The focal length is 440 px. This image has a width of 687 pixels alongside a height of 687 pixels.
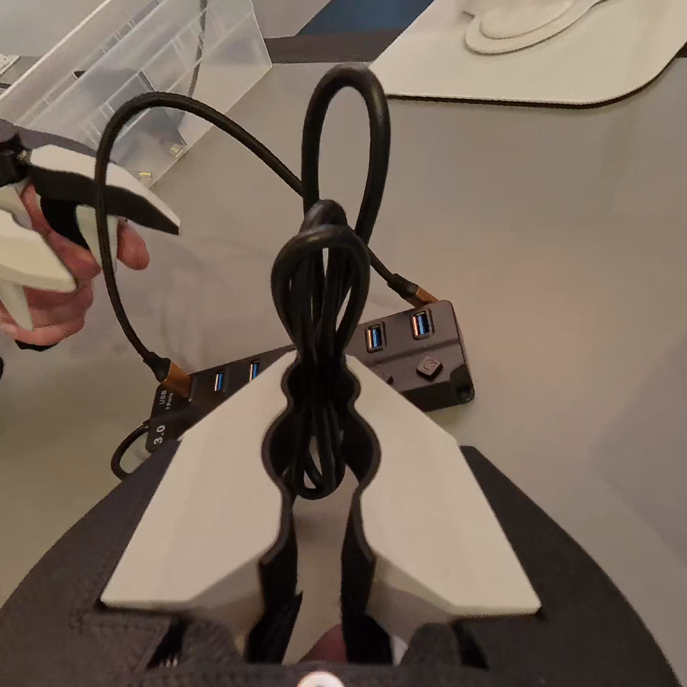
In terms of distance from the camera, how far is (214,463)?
8.5 cm

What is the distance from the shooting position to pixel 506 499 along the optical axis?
80mm

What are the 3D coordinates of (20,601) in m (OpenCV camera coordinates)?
(-0.047, 0.037, 0.056)

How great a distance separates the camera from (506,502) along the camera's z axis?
79 millimetres

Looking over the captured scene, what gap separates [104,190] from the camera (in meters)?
0.215

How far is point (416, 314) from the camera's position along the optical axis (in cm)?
21.2

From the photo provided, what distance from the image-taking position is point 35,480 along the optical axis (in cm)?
27.7

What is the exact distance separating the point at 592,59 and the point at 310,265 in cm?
29.3

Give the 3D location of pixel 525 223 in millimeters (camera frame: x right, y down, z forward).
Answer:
(95, -60, 249)

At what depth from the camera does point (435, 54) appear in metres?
0.384

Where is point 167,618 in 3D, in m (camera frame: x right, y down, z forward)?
(-0.025, 0.039, 0.056)

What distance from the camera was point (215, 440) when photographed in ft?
0.299

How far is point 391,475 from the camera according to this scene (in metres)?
0.084
